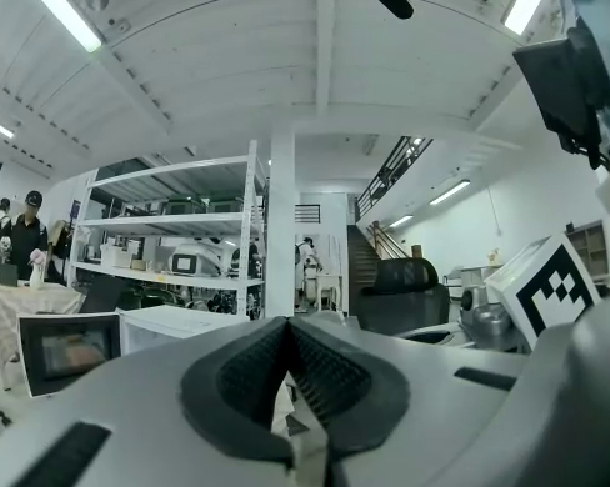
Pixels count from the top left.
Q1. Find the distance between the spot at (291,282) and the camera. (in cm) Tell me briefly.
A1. 148 cm from the camera.

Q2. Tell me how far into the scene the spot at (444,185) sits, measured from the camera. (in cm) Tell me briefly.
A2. 346 cm or so.

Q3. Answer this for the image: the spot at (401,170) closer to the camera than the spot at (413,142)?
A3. nope

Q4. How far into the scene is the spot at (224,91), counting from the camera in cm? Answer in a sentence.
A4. The depth is 147 cm.

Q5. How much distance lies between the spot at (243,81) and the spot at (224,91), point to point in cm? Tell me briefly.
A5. Close to 25 cm.

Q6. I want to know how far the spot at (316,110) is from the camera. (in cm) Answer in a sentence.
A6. The depth is 167 cm.

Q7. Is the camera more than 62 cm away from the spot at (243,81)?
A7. yep

